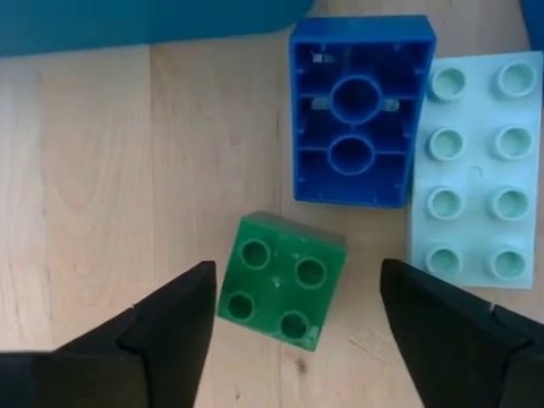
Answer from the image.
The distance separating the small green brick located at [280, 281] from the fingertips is 0.3 in.
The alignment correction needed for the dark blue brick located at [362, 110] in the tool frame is 0.6 in right and 1.8 in up.
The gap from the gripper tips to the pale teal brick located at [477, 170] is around 2.2 in.
